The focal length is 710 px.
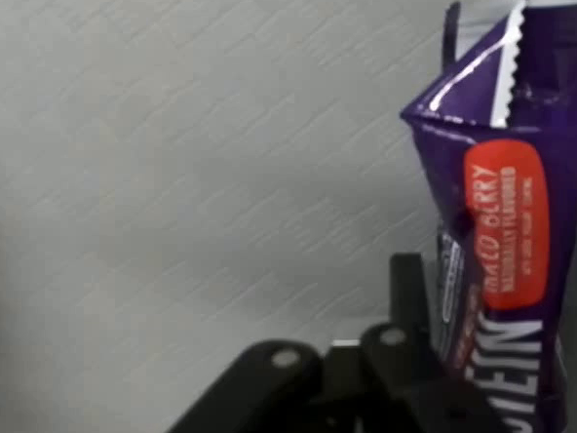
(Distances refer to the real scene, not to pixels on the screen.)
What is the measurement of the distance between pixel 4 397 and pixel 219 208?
82 mm

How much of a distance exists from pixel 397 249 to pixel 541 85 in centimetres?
6.4

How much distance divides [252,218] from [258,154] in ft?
0.056

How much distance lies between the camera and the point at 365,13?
0.548 ft

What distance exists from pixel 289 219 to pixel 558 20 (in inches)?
3.28

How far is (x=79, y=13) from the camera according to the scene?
17.5cm

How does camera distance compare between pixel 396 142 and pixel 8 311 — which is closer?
pixel 396 142

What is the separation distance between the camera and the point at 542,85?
0.133 m

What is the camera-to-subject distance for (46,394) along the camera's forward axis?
0.206m

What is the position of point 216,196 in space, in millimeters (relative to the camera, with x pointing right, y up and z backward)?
(-18, 5, -185)

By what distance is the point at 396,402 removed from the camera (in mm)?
101

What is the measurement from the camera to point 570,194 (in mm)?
135

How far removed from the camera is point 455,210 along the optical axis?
0.465ft

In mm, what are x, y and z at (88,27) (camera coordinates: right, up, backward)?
(-46, 44, -176)

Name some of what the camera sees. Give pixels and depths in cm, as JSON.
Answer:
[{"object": "slim purple shiny-wrapped protein bar", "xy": [514, 219], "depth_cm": 13.7}]

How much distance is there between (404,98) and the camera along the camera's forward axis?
0.172m

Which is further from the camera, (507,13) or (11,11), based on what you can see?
(11,11)

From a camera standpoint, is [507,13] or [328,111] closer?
[507,13]
